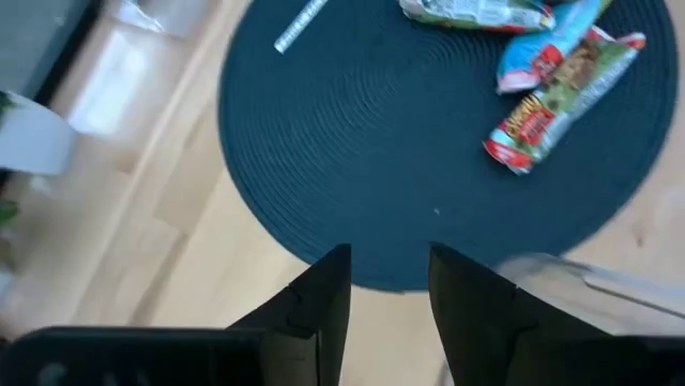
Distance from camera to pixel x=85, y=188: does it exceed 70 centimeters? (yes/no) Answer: No
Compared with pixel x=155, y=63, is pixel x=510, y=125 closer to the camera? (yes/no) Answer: Yes
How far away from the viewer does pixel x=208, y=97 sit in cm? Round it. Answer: 34 centimeters
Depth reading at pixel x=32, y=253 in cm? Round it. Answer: 34 centimeters
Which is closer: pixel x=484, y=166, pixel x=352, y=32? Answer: Pixel x=484, y=166
